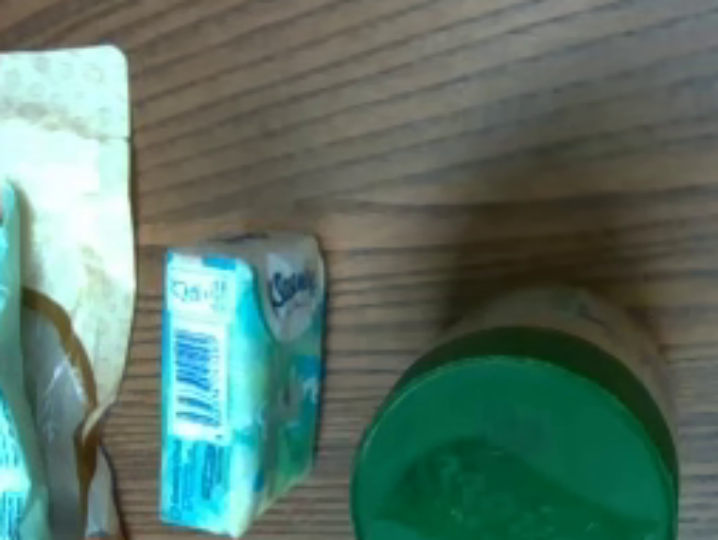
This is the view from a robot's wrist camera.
Input: please estimate depth for the spot at pixel (398, 325)
Use a full sentence.
Output: The z-distance from the camera to the spot at pixel (398, 325) is 10.5 inches.
Input: distance camera the spot at pixel (324, 183)
Use a full sentence.
Output: The distance between the camera and the spot at pixel (324, 183) comes out to 10.5 inches.
Input: Tell me how far into the scene the spot at pixel (452, 254) sits, measured from the camera. Use a full sentence.
Output: The distance between the camera and the spot at pixel (452, 254) comes out to 10.2 inches.
Input: How far away from the viewer does the spot at pixel (21, 439) sit? Use a full sentence.
Output: Relative to the camera, the spot at pixel (21, 439) sits at a depth of 10.5 inches.
Input: I want to know how far the spot at pixel (66, 291) is from the spot at pixel (603, 370). Use a full sentence.
Output: Between the spot at pixel (66, 291) and the spot at pixel (603, 370), the distance is 6.9 inches.
Input: How far from the camera would you say the spot at pixel (691, 441) is? Use a full sentence.
Output: The z-distance from the camera to the spot at pixel (691, 441) is 9.7 inches.
